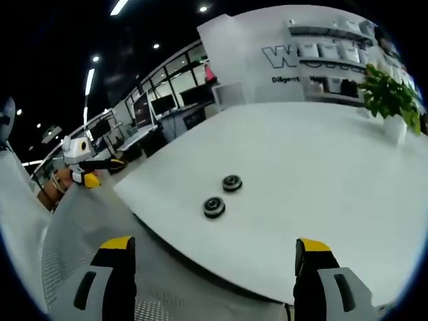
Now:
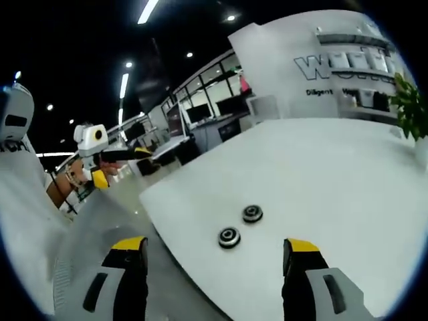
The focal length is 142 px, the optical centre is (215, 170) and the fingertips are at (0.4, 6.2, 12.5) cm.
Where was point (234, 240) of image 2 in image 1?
[219, 208]
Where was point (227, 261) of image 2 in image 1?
[216, 229]
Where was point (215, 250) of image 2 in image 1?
[202, 221]
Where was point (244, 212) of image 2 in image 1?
[223, 182]
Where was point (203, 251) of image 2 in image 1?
[190, 224]
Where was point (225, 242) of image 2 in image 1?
[211, 211]
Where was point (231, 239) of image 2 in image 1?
[216, 207]
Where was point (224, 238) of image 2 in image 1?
[209, 208]
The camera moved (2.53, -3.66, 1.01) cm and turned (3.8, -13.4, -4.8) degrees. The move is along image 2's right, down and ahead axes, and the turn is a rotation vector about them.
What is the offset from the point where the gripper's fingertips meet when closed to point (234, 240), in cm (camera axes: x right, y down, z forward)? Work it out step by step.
Match in image 1: (219, 208)
Lens distortion: too large to triangulate
Depth ~ 22.6 cm
Right of the camera ~ 3.3 cm
Down from the camera ~ 12.2 cm
Offset = (right, down, depth) - fingertips = (3.3, 12.2, 22.6) - (0.4, 6.2, 12.5) = (2.9, 6.0, 10.1) cm
Between the fingers? no
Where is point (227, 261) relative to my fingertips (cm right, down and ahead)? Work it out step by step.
Match in image 1: (216, 229)
Lens distortion: too large to triangulate
Depth ~ 20.9 cm
Right of the camera ~ 2.0 cm
Down from the camera ~ 15.6 cm
Offset = (right, down, depth) - fingertips = (2.0, 15.6, 20.9) - (0.4, 6.2, 12.5) = (1.6, 9.4, 8.4) cm
Between the fingers? no
